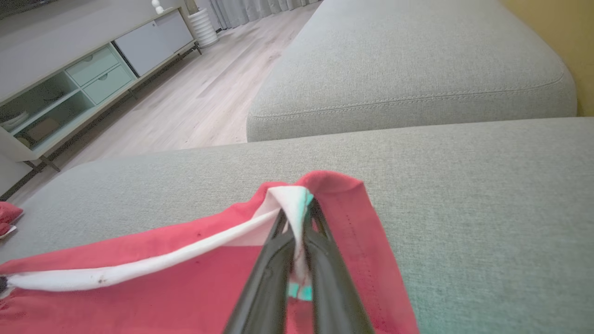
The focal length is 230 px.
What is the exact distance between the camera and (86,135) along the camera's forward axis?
73.77 inches

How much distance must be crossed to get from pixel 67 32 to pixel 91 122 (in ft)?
2.41

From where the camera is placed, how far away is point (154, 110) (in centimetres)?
176.2

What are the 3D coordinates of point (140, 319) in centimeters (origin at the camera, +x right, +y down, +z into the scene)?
(-10.2, 8.7, 14.4)

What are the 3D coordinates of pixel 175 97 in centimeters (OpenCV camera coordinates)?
(-99.0, -71.2, 183.7)

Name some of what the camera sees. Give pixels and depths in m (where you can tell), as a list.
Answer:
- garment [138,297]
- wooden floor [195,97]: 1.697 m
- low cabinet [83,79]: 1.607 m

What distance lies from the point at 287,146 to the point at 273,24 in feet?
9.77

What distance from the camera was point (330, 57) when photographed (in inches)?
18.27

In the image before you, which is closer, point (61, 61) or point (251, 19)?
point (61, 61)

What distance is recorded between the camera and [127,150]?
4.590ft

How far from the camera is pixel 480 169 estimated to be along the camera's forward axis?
18.1cm

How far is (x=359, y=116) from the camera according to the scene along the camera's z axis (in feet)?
1.24

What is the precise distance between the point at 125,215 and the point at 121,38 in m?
2.35

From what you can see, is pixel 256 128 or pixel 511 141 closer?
pixel 511 141

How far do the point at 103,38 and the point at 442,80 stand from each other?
9.382 feet

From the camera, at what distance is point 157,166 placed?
34.2 centimetres

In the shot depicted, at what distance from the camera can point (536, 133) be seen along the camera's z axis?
7.95 inches

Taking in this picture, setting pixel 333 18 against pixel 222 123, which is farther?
pixel 222 123
